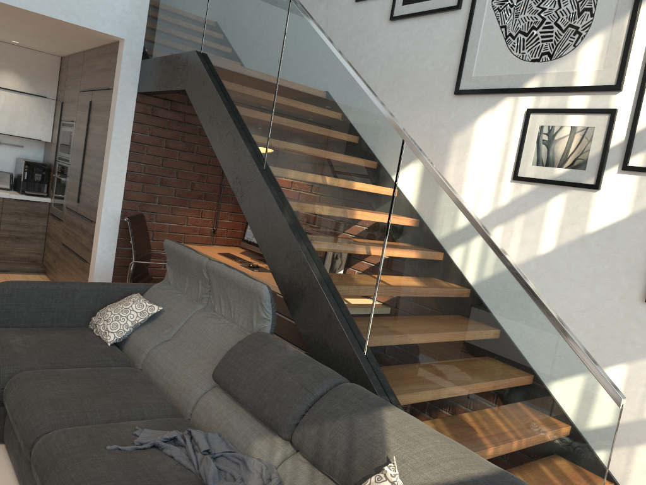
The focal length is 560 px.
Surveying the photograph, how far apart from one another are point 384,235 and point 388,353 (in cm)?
50

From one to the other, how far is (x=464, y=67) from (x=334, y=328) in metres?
1.99

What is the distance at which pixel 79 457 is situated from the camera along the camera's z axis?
1993mm

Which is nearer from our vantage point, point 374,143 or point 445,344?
point 445,344

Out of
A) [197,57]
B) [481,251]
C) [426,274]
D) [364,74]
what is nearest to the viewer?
[481,251]

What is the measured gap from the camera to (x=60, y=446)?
81.0 inches

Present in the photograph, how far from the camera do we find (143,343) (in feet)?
10.4

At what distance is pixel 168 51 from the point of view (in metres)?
4.35

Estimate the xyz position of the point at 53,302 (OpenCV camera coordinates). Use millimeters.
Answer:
(-1623, 362, 3366)

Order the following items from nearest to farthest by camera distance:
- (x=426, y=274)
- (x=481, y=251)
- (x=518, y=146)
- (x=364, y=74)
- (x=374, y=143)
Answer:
(x=481, y=251)
(x=426, y=274)
(x=374, y=143)
(x=518, y=146)
(x=364, y=74)

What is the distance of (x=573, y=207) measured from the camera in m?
2.94

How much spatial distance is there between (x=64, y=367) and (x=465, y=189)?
249 centimetres

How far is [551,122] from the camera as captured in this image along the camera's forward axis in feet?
10.0

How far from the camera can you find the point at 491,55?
3388mm

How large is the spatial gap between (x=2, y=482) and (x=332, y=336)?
156 centimetres

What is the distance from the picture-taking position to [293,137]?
2.96 metres

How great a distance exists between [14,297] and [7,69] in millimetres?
3743

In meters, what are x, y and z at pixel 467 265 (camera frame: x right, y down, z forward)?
(0.53, 0.08, 2.04)

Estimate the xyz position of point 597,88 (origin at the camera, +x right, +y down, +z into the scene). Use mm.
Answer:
(1405, -786, 2861)

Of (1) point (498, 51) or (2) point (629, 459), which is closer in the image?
(2) point (629, 459)

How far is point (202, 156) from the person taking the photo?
518 cm

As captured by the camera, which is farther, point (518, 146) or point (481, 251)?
point (518, 146)

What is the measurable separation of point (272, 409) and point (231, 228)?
3453 millimetres
